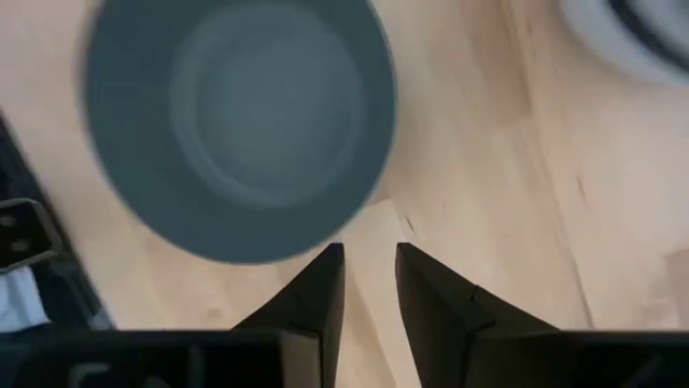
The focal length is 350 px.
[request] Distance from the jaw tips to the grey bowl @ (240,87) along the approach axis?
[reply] ~13.5 cm
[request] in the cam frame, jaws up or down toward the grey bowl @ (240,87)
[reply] up
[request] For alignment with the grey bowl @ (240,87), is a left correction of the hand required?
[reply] yes
